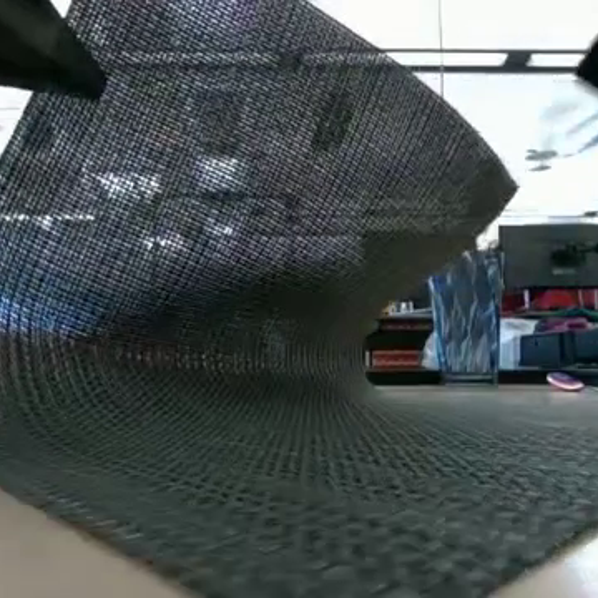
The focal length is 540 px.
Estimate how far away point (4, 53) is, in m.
0.26
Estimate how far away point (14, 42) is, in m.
0.24
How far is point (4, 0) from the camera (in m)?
0.23
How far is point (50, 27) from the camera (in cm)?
25.6
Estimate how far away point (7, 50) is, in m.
0.24
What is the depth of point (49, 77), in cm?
26.8
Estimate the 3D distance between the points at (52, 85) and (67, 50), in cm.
1.9
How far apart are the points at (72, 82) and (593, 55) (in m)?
0.30
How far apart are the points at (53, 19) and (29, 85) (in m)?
0.03
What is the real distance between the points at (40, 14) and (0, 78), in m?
0.04
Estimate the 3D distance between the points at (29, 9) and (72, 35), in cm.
2.3
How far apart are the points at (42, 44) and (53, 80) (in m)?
0.02
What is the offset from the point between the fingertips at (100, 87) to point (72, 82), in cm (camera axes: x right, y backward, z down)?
-1.0, 1.6, 0.4
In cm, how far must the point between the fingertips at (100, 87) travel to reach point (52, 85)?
2.6
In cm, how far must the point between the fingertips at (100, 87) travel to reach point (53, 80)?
2.6
